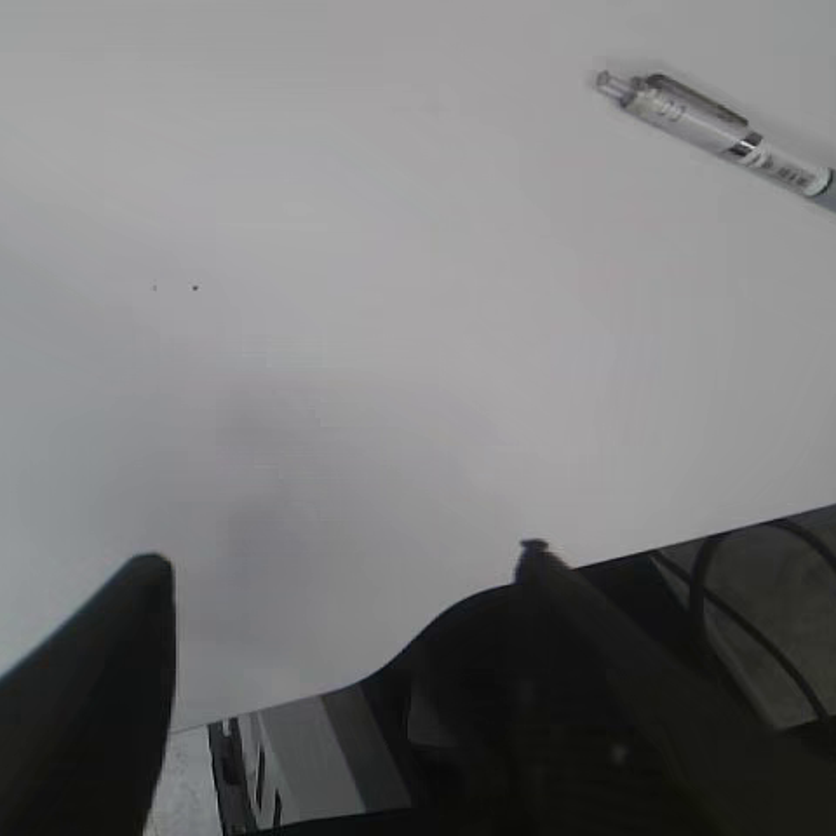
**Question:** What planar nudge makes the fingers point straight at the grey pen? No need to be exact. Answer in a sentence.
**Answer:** Pointing the fingers straight at the grey pen calls for a shift of 110 mm to the right and 59 mm up.

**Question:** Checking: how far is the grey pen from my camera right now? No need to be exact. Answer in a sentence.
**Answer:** The estimated depth of the grey pen from the camera is 296 mm.

